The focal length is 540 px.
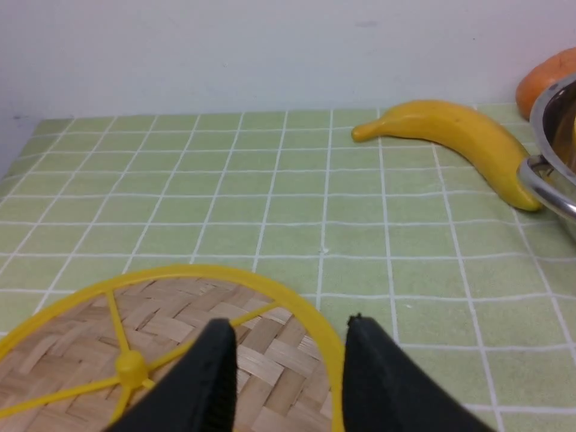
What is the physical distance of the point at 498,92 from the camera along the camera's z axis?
0.518m

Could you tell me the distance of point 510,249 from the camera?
0.358 meters

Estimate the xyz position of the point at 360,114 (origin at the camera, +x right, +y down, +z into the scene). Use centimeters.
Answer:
(6.9, -9.8, 52.3)

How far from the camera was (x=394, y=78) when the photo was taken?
0.514 metres

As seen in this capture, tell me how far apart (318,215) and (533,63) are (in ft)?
0.863

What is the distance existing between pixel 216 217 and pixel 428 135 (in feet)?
0.647

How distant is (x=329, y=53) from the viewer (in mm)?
500

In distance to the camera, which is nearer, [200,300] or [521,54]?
[200,300]

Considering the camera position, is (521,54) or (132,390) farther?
(521,54)

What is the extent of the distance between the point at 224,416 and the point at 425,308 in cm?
24.0

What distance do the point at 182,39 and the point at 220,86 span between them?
55mm

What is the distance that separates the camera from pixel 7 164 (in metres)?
0.589

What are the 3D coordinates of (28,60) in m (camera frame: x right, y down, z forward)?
(-0.244, -0.146, 0.510)

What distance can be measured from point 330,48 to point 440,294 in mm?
267

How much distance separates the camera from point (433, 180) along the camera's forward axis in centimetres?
42.7

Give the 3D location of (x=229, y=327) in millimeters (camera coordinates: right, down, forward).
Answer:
(-12, 23, 109)

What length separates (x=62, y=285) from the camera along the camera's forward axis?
353 millimetres

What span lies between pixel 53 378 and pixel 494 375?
0.230 m

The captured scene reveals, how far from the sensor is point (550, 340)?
29.6cm

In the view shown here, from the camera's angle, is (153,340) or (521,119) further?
(521,119)

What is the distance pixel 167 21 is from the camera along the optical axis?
48.4cm
